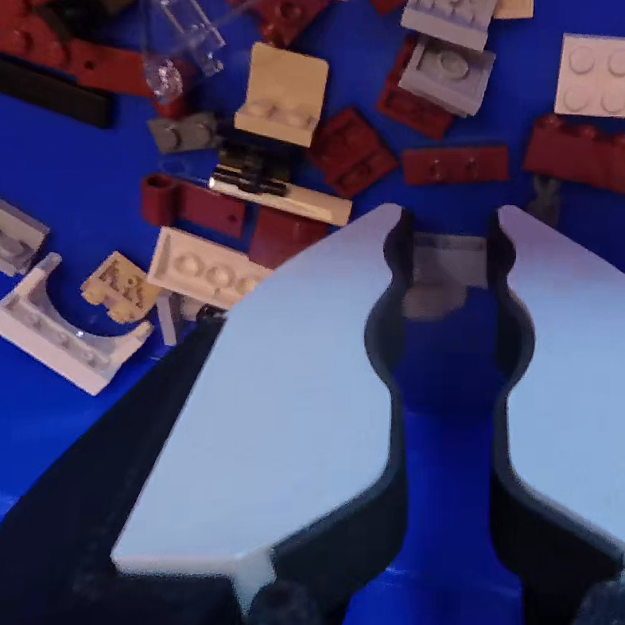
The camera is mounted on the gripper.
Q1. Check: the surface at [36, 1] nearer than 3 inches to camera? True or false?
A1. False.

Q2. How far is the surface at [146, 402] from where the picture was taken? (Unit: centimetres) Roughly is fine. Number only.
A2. 9

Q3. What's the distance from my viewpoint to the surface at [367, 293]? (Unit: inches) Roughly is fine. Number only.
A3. 4

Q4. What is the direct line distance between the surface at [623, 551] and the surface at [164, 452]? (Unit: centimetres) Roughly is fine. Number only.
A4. 5

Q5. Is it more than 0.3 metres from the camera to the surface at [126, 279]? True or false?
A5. False.

